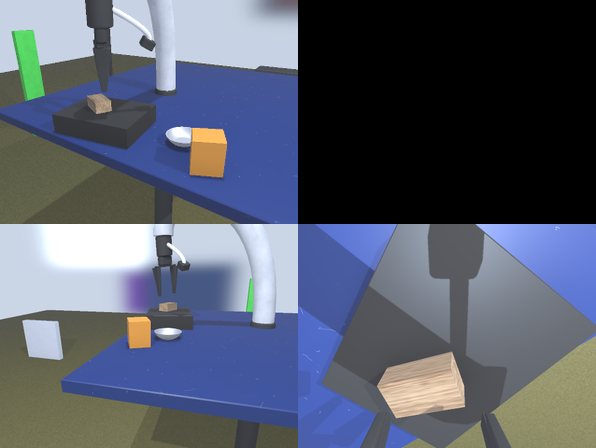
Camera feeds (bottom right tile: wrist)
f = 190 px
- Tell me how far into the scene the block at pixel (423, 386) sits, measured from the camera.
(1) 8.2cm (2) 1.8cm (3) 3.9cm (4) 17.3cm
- 4
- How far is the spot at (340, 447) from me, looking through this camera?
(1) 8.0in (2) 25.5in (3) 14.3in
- 3
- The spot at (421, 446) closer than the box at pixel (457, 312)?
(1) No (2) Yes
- 1
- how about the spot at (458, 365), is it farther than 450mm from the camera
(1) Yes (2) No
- 2
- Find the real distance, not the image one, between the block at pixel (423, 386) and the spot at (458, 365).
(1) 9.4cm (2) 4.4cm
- 2
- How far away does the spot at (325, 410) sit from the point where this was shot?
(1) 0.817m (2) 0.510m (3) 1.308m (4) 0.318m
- 4
